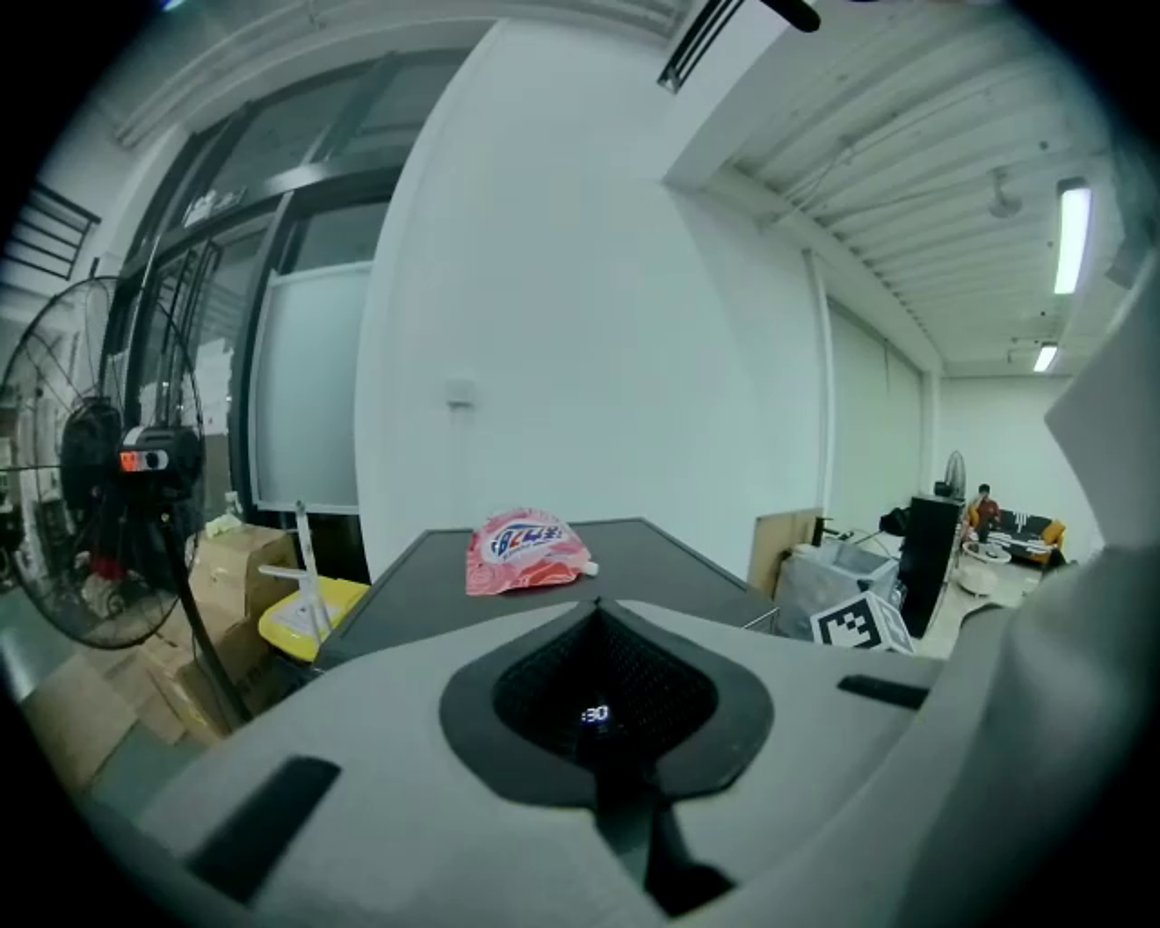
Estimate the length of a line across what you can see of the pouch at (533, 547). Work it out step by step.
Real size ≈ 21.5 cm
Edges: (466, 558), (581, 540)
Apparent size = √((581 − 466)² + (558 − 540)²) = 116 px
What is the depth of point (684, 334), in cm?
105.8
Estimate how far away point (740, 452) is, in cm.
119.4
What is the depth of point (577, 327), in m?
0.941
